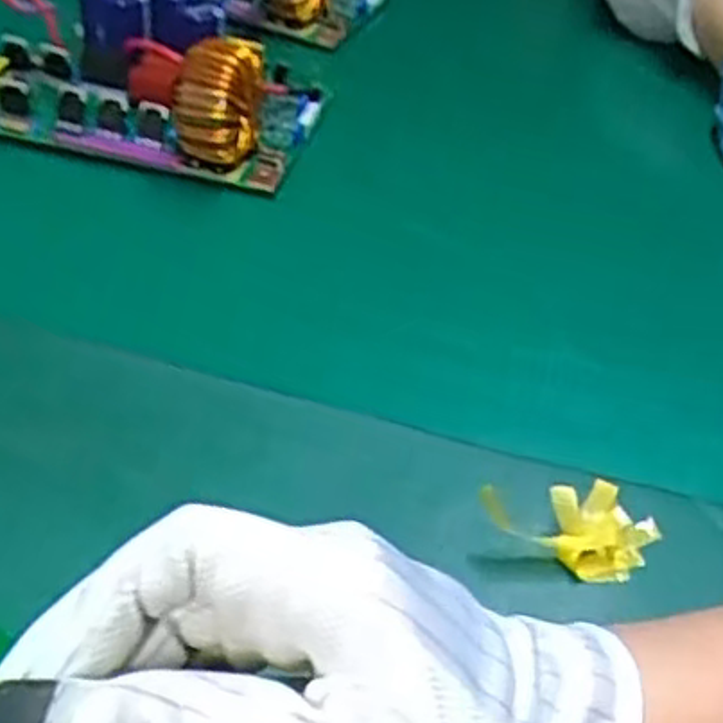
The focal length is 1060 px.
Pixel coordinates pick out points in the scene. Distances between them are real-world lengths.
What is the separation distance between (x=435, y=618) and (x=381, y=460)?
21.7cm

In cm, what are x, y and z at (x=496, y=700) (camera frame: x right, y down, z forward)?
(3.2, 8.0, 24.7)

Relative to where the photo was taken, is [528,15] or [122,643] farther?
[528,15]

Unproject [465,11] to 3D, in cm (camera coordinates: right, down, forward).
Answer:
(7.0, -23.6, 71.6)

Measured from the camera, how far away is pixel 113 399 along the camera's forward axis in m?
0.46

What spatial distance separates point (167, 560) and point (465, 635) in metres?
0.07

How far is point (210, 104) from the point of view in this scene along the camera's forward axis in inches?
22.36

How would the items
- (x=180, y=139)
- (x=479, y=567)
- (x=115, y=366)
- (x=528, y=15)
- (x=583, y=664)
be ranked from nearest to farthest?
(x=583, y=664) → (x=479, y=567) → (x=115, y=366) → (x=180, y=139) → (x=528, y=15)

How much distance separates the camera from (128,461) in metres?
0.45

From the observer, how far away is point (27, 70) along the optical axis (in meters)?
0.65

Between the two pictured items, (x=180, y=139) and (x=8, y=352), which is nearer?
(x=8, y=352)

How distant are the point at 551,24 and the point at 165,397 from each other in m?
0.43

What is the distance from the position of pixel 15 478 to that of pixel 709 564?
28.4 centimetres

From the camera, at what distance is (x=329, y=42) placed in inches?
29.00

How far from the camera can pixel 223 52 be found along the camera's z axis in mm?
563

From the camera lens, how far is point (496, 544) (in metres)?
0.43

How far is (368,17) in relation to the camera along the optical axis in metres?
0.75

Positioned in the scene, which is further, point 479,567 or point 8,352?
point 8,352

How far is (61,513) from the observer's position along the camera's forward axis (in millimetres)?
430

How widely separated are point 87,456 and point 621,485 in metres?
0.22

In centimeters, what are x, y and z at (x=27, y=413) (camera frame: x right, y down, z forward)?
(-14.0, 2.2, 45.9)

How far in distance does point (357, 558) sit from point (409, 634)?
0.02 meters

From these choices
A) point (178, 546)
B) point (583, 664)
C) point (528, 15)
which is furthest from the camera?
point (528, 15)
